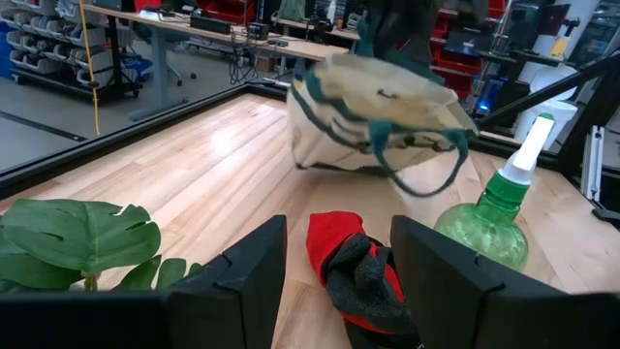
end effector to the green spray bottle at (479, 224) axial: 6.4 inches
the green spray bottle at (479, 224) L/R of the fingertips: right
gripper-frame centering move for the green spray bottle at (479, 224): 5.7 inches to the right; 3.3 inches down
